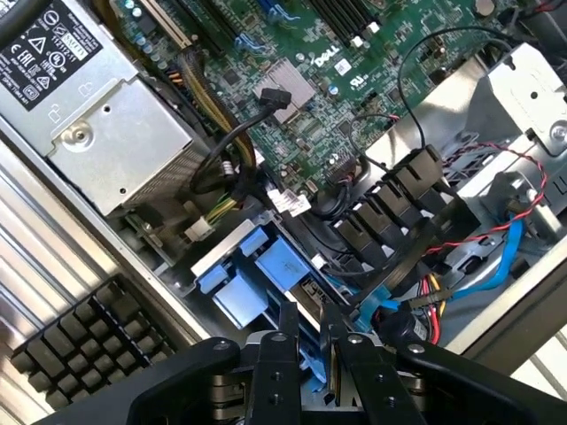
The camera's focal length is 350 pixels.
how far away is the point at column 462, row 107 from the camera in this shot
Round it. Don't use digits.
fourteen inches
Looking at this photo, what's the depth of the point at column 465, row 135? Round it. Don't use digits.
fourteen inches
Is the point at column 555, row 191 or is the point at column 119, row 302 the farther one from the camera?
the point at column 119, row 302
